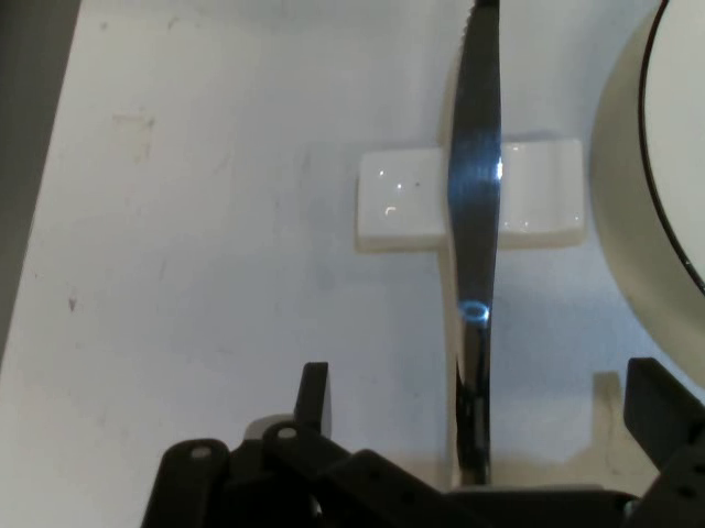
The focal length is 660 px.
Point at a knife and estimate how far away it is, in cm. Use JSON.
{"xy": [476, 142], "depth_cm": 22.2}
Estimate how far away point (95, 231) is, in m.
0.268
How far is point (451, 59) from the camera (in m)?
0.249
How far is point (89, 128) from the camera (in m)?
0.279
